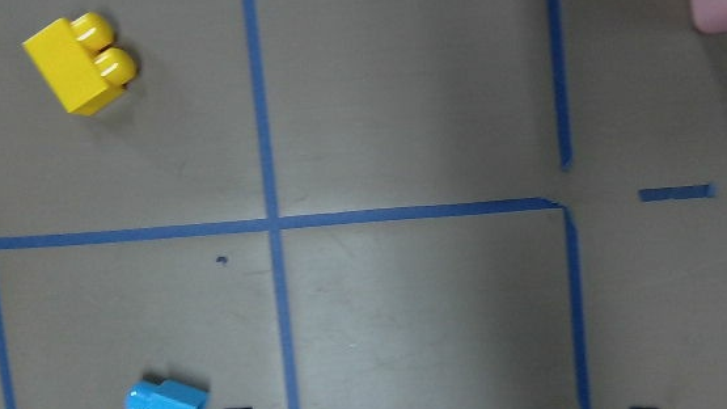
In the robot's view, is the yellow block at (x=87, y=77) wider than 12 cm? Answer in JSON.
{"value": false}
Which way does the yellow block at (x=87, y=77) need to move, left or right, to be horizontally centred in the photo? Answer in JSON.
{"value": "right"}
